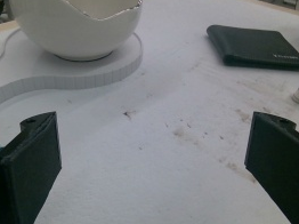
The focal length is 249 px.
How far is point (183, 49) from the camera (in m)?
0.350
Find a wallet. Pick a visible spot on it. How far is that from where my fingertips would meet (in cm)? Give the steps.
Where the fingertips would meet: at (152, 140), depth ≈ 11.4 cm
Wallet: at (257, 47), depth ≈ 33.7 cm
Forward = object depth - fingertip depth = 33.7 - 11.4 = 22.3 cm
Right of the fingertips ≈ 16.3 cm
Down from the fingertips ≈ -11.2 cm
Distance = √(forward² + right² + down²) = √(22.3² + 16.3² + (-11.2)²) = 29.8 cm
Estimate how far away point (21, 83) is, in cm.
24.3
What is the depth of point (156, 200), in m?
0.169
